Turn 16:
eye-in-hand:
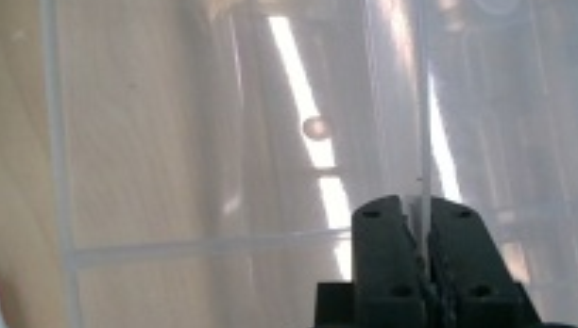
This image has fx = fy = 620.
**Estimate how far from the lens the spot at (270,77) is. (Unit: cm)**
31.6

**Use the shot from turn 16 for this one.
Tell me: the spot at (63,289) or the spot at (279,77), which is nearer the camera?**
spot at (63,289)

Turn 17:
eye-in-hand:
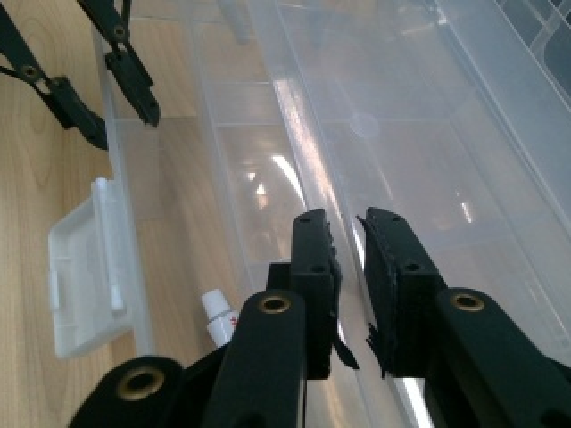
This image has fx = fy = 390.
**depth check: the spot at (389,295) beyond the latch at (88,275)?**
Nope

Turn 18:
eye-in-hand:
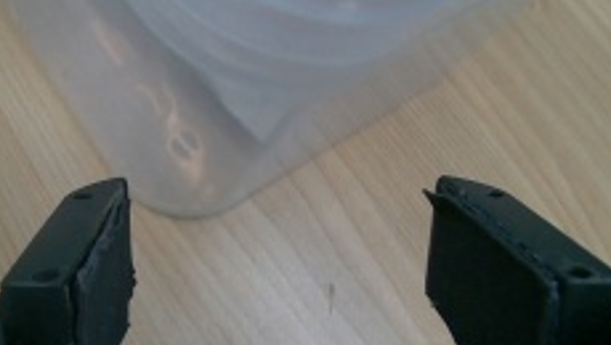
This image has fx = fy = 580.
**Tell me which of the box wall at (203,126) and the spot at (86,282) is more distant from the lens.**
box wall at (203,126)

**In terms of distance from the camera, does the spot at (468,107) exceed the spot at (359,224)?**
Yep

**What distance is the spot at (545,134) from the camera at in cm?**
27.8

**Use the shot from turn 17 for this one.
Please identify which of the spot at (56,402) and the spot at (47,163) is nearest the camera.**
spot at (56,402)

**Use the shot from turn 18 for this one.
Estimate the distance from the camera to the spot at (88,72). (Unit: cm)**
20.0

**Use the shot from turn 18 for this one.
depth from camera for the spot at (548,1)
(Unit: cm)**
32.3

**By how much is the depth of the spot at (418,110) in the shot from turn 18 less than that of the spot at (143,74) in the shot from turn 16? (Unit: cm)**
4.3

